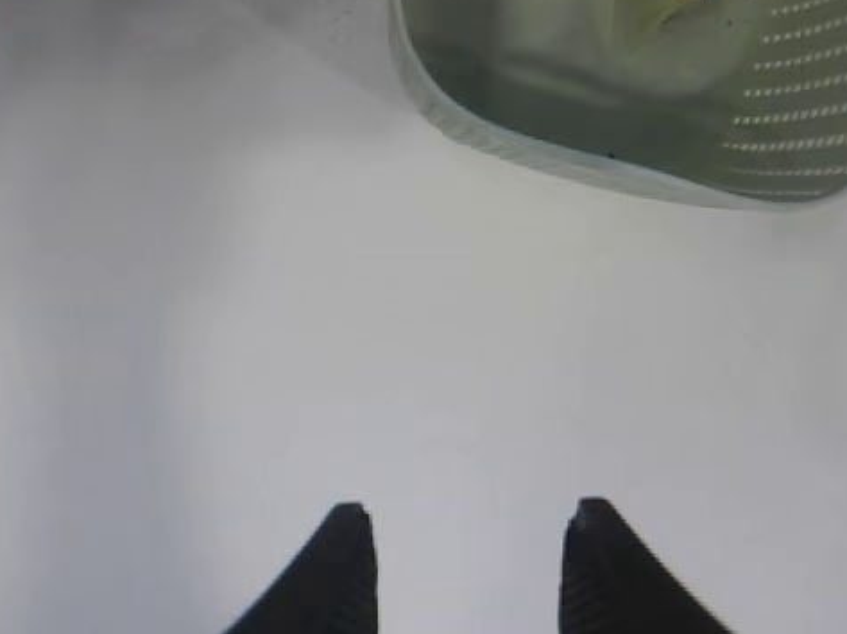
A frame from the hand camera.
What's the left/right, up/down, in/out move that gets the jaws onto the basket at (829, 106)? Move the gripper 122 millimeters to the right, 24 millimeters up and 191 millimeters forward.
